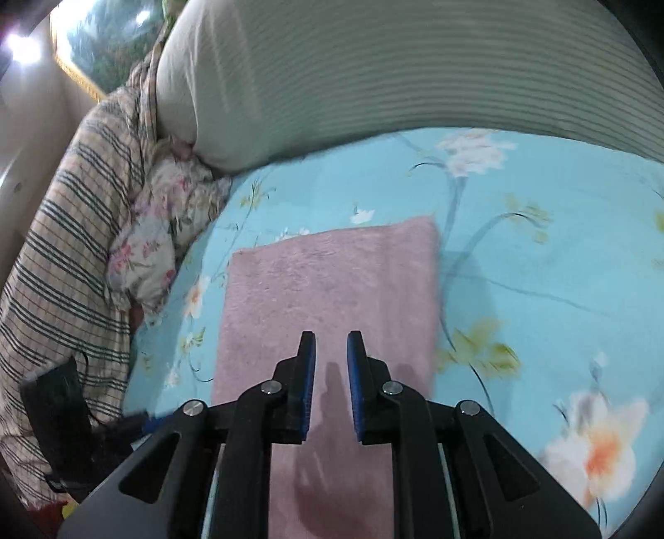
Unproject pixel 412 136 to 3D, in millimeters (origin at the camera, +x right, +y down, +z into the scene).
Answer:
(96, -159, 255)

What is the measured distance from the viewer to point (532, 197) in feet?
0.553

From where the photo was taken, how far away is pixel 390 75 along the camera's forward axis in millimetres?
198

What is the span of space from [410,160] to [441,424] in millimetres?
258

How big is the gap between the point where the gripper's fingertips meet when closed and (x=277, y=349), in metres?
0.089

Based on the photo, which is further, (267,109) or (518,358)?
(267,109)

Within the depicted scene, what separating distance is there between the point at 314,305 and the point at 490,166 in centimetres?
21.5

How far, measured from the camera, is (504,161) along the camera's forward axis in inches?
7.50

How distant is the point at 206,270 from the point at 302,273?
0.946ft

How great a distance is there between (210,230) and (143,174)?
0.239 m

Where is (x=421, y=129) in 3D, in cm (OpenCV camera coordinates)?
(10.6, -16.7, 24.8)

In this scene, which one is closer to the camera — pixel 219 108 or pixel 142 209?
pixel 219 108

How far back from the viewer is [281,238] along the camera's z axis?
0.326 metres

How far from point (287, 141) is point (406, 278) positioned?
0.976 ft

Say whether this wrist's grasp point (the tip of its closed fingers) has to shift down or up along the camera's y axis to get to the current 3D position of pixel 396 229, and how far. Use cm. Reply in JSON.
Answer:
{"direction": "up", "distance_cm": 7.1}

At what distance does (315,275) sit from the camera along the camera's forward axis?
218 mm

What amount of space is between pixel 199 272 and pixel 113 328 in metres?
0.330

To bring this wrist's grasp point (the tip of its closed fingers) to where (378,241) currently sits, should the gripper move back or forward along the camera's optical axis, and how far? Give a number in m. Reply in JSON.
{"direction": "forward", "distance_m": 0.070}

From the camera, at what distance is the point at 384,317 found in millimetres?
170

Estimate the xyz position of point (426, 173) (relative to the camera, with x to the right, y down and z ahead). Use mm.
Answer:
(100, -101, 234)

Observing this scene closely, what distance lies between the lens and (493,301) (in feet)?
0.549

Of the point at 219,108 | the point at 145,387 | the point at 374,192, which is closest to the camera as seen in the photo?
the point at 374,192

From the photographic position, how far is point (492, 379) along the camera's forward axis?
14.5 cm

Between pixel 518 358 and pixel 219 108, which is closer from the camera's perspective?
pixel 518 358

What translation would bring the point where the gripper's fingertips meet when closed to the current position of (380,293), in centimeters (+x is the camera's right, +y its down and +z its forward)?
(3.5, -2.2, 5.1)

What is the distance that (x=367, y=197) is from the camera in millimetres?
269

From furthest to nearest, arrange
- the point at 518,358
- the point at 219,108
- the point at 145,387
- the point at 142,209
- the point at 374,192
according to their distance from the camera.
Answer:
the point at 142,209 → the point at 145,387 → the point at 219,108 → the point at 374,192 → the point at 518,358
